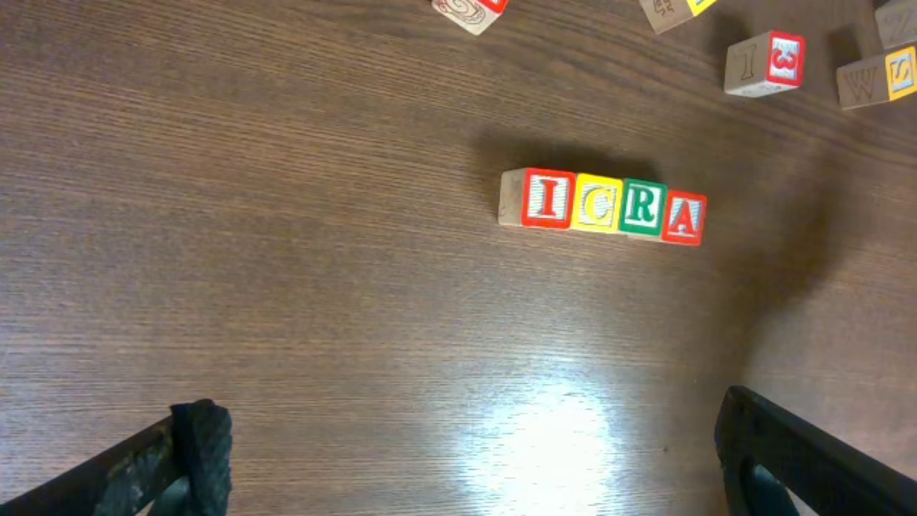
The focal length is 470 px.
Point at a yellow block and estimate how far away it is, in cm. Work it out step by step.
Location: (596, 195)
Edge pixels: (594, 231), (600, 177)
Span in pixels = √((600 - 594)² + (231 - 177)²) = 54 px
Real span ≈ 2.9 cm
Depth = focal length · real span / span in pixels = 470 · 2.9 / 54 = 25.2 cm
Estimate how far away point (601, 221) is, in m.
0.255
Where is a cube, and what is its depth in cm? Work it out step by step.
Location: (685, 205)
Edge pixels: (680, 245), (688, 192)
Span in pixels = √((688 - 680)² + (245 - 192)²) = 54 px
Real span ≈ 3.1 cm
Depth = focal length · real span / span in pixels = 470 · 3.1 / 54 = 27.0 cm
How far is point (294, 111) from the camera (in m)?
0.227
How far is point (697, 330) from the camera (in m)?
0.324
